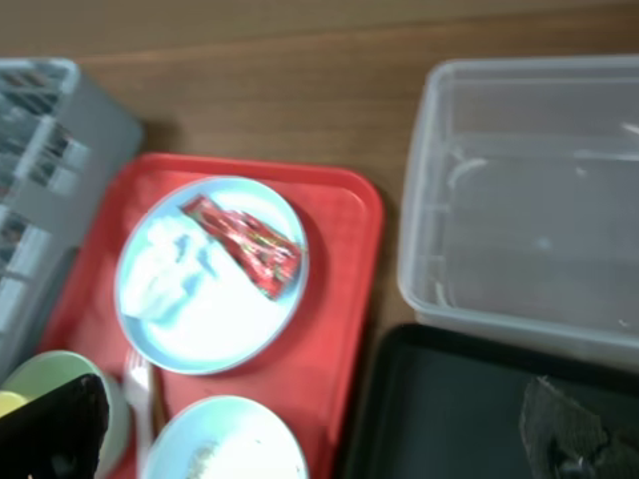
Find the distance between the white plate @ (195,343) and the camera. Use cm. 37.9
Width of the red strawberry-print wrapper please. Use cm. 4.1
Verify: width of the white plate @ (195,343) > 10 cm? (Y/N) Y
Which is at a greater distance from the camera, the black tray @ (438,426) or the red strawberry-print wrapper? red strawberry-print wrapper
Estimate how far from the lens the red tray @ (296,378) is. Use cm. 34.8
